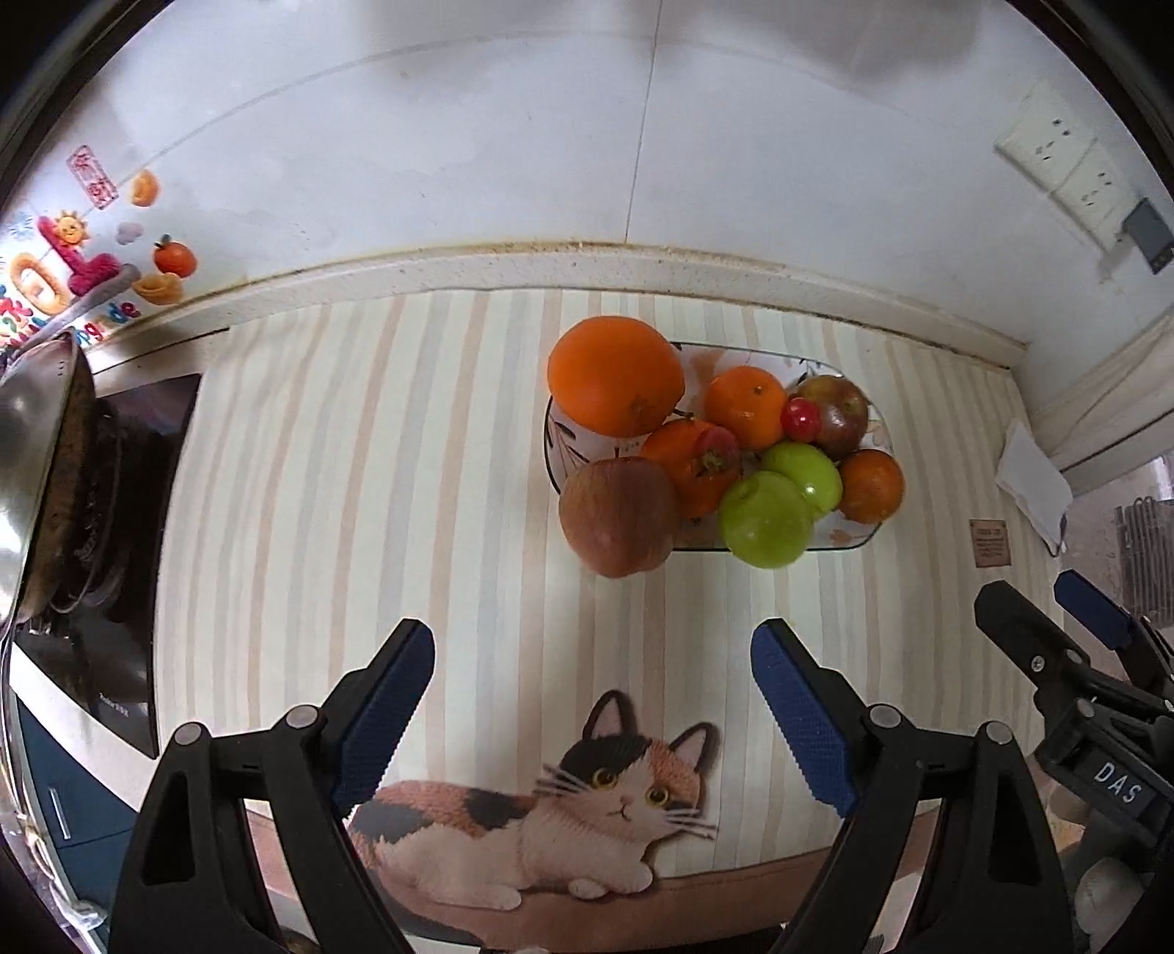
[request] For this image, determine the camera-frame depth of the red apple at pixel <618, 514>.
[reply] about 22.3 cm
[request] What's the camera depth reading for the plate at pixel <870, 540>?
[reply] about 31.5 cm
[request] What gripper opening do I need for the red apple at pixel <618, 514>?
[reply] about 6.4 cm
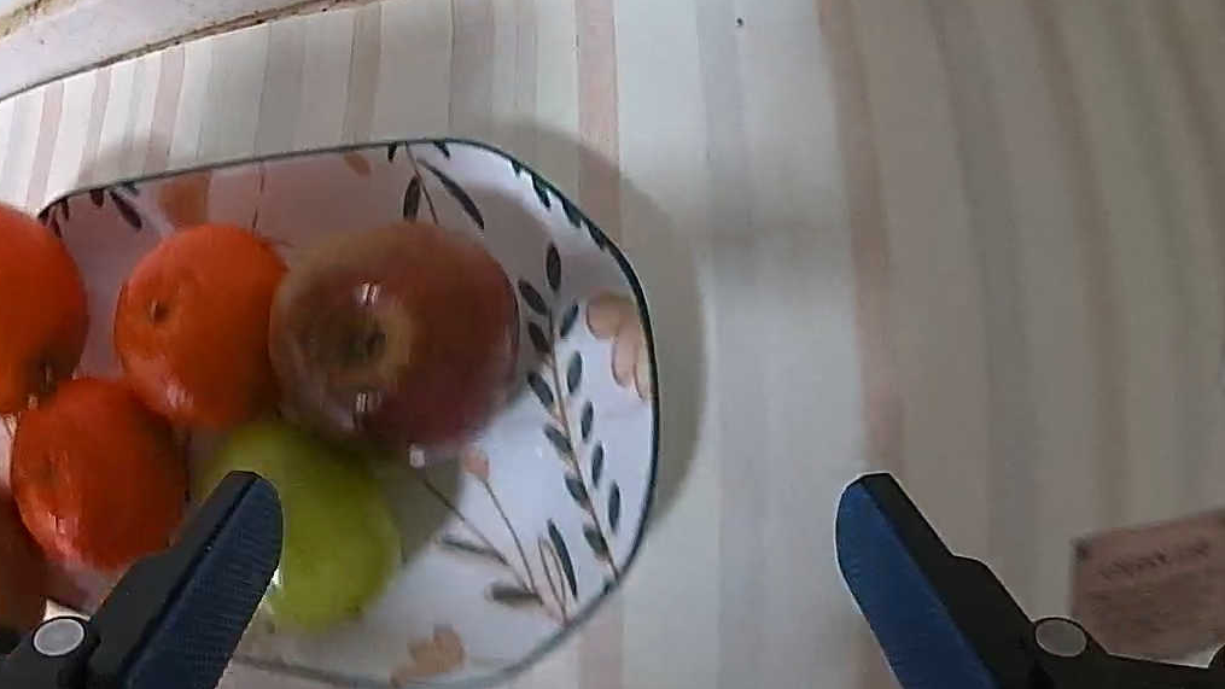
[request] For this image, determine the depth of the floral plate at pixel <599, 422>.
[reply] about 19.6 cm
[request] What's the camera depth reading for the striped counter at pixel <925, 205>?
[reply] about 20.8 cm
